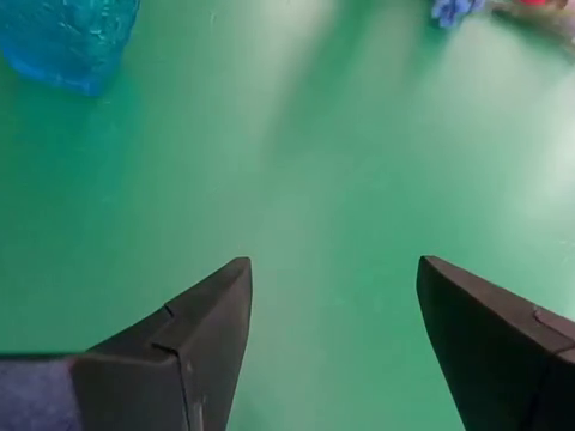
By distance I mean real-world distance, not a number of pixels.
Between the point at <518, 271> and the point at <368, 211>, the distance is 11.6 cm.
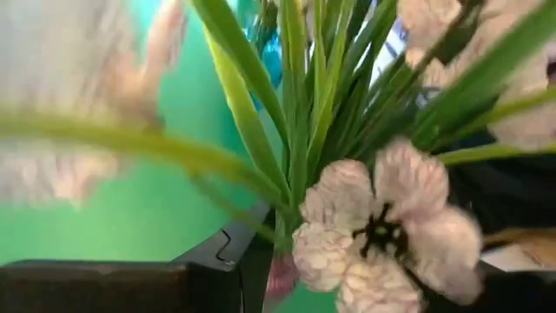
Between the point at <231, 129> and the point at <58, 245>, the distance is 23.2 cm.
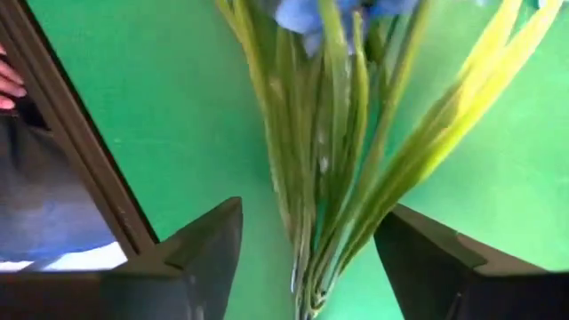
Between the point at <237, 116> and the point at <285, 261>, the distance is 7.1 cm.
